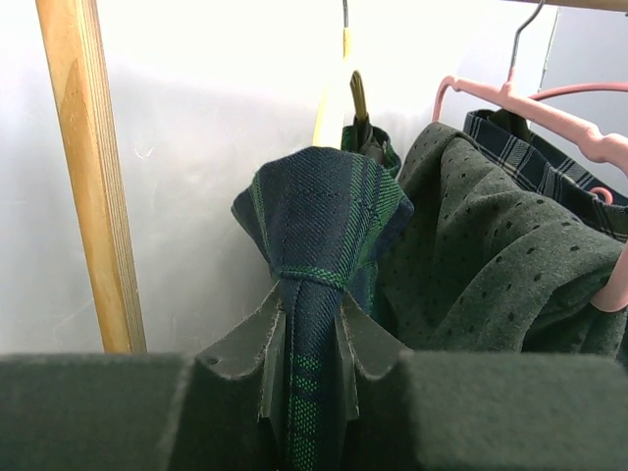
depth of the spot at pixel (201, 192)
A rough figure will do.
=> Approx. 391 mm
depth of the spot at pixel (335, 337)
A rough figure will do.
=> Approx. 94 mm
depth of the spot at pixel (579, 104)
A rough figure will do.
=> Approx. 559 mm
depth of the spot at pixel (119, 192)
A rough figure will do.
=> Approx. 242 mm
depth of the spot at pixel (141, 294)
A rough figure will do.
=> Approx. 397 mm
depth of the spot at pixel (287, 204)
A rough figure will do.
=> Approx. 115 mm
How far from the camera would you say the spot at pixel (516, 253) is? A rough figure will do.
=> Approx. 205 mm
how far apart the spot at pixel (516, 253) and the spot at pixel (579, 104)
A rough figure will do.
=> Approx. 496 mm
